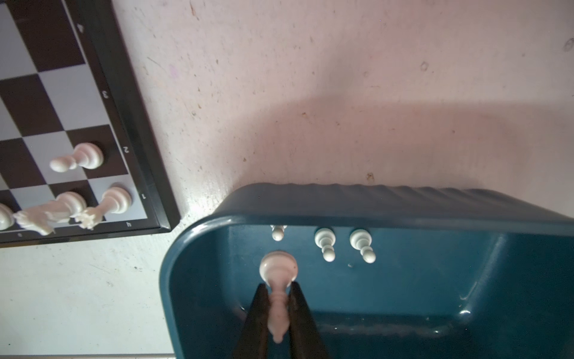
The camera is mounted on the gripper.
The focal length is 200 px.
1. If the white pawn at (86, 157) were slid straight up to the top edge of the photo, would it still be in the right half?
no
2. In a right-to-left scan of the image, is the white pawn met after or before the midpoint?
after
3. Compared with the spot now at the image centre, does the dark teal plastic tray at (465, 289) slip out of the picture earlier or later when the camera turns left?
earlier
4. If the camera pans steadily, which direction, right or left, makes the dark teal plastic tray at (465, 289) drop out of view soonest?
left
